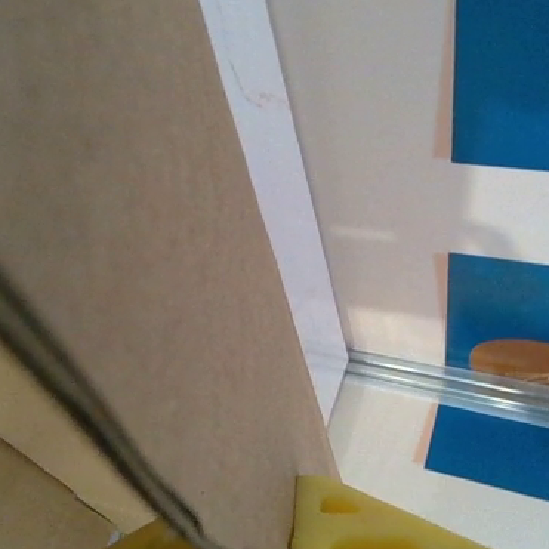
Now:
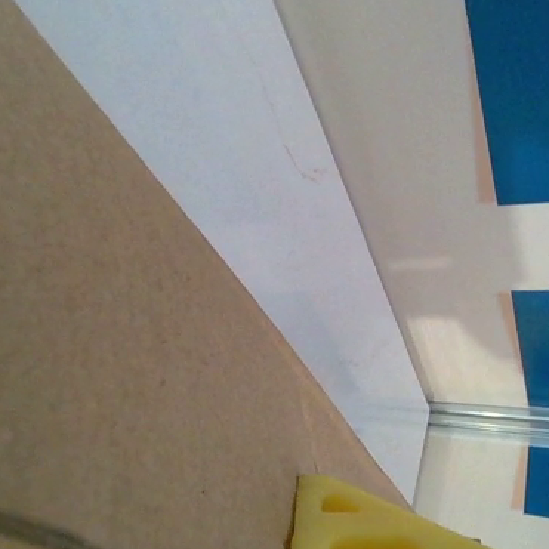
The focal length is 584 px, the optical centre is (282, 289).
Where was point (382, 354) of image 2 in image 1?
[309, 301]
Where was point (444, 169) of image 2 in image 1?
[403, 115]
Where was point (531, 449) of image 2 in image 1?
[441, 407]
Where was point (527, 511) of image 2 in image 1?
[427, 466]
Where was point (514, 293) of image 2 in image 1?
[451, 255]
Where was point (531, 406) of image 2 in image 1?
[448, 365]
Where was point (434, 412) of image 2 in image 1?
[352, 360]
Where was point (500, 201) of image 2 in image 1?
[455, 159]
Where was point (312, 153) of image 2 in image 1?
[262, 74]
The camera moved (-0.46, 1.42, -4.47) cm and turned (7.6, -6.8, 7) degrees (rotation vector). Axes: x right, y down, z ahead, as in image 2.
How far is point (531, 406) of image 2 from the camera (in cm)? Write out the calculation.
In image 1: (448, 365)
Lens distortion: small
Without the rotation = (448, 365) rotated by (-7.6, 6.8, -7) degrees = (545, 424)
Shift in y = 424 - 406 = 18 px
Pixels from centre = 424 - 289 = 135 px
Depth = (focal length * move down - pixels from centre * move ahead) / shift = (584 * 1.42 - 135 * (-4.47)) / 18 = (829.28 - (-603.45)) / 18 = 1432.73 / 18 = 79.6 cm
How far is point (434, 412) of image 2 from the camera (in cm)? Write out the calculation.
In image 1: (352, 360)
Lens distortion: small
Without the rotation = (352, 360) rotated by (-7.6, 6.8, -7) degrees = (440, 429)
Shift in y = 429 - 412 = 17 px
Pixels from centre = 429 - 289 = 140 px
Depth = (focal length * move down - pixels from centre * move ahead) / shift = (584 * 1.42 - 140 * (-4.47)) / 17 = (829.28 - (-625.8)) / 17 = 1455.08 / 17 = 85.6 cm
